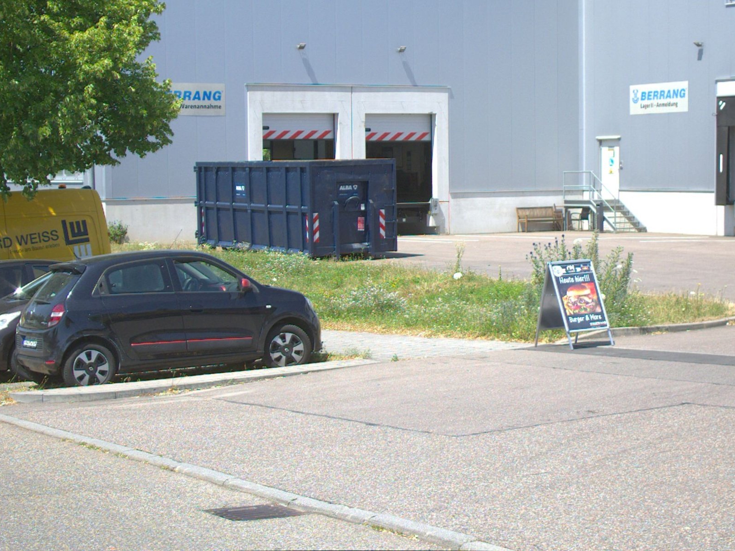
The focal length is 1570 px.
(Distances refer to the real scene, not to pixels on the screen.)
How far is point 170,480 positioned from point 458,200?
142 ft

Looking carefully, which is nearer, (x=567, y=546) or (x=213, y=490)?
(x=567, y=546)

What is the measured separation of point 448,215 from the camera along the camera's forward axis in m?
54.0

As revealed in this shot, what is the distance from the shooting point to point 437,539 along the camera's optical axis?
28.2ft

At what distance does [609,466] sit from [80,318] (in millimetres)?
8355

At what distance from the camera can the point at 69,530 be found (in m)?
9.21

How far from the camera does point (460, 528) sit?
8.79 metres

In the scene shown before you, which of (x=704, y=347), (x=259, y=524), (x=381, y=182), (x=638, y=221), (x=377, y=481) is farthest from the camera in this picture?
(x=638, y=221)

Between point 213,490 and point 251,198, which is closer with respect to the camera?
point 213,490

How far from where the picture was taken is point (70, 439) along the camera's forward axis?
13.9 meters

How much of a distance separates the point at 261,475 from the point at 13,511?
194 cm

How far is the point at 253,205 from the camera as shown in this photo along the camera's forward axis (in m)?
41.9

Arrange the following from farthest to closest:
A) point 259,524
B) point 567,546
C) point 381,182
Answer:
point 381,182
point 259,524
point 567,546

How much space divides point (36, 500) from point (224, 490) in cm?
128

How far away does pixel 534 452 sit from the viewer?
11529 millimetres

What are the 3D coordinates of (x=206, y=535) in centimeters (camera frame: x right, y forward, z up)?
(-92, 901, -148)

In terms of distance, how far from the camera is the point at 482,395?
1515 cm

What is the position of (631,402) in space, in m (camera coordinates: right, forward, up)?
(2.35, 14.07, -1.12)

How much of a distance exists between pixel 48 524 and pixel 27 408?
23.3ft

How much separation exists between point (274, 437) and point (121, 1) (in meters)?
12.2

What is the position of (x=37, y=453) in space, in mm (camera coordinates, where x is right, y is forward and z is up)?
(-2711, 12902, -1454)

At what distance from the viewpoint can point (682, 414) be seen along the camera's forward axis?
1321 cm

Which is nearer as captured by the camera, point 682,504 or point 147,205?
point 682,504
